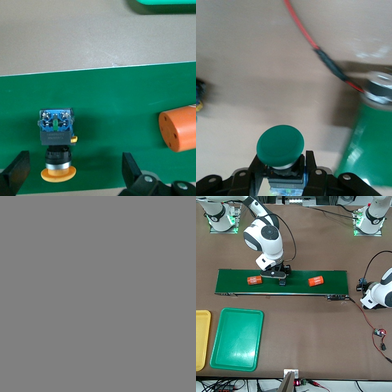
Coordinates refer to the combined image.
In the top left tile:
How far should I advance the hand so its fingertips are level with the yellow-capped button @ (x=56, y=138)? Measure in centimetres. 0.5 centimetres.
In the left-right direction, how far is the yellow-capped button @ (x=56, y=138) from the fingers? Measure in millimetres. Left by 22 millimetres.
